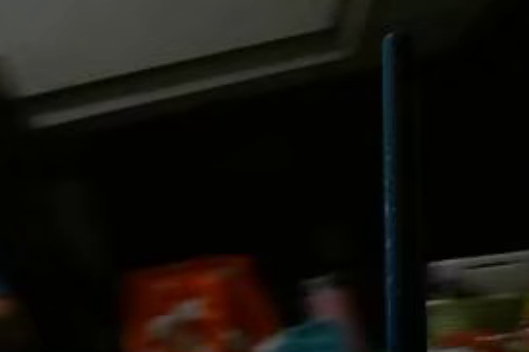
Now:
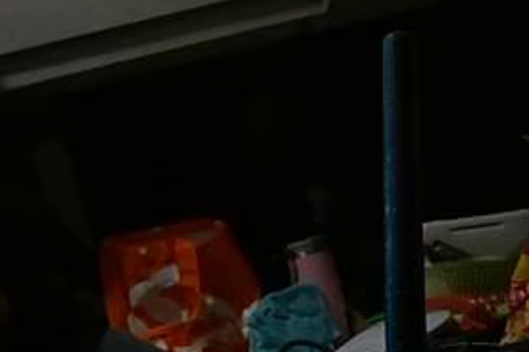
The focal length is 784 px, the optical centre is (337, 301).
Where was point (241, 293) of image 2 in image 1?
[261, 327]
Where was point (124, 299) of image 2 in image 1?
[145, 331]
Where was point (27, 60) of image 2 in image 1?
[61, 100]
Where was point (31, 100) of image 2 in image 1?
[62, 139]
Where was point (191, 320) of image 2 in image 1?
out of view
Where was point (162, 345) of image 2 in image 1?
out of view
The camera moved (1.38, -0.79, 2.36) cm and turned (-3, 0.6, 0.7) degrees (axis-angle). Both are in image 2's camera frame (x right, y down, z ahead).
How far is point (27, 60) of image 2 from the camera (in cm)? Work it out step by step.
In image 1: (61, 100)
Lens distortion: small
Corrected for the turn = (61, 100) rotated by (3, -0.6, -0.7) degrees = (45, 58)
Disparity in x = 45 − 27 = 18 px
Pixels from centre = 45 − 337 = -292 px
Depth = (focal length × move right − pixels from centre × move ahead) / disparity = (784 × 1.38 − (-292) × 2.36) / 18 = (1081.92 − (-689.12)) / 18 = 1771.04 / 18 = 98.4 cm
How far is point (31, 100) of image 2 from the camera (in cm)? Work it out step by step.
In image 1: (62, 139)
Lens distortion: small
Corrected for the turn = (62, 139) rotated by (3, -0.6, -0.7) degrees = (47, 98)
Disparity in x = 47 − 31 = 16 px
Pixels from centre = 47 − 337 = -290 px
Depth = (focal length × move right − pixels from centre × move ahead) / disparity = (784 × 1.38 − (-290) × 2.36) / 16 = (1081.92 − (-684.4)) / 16 = 1766.32 / 16 = 110.4 cm
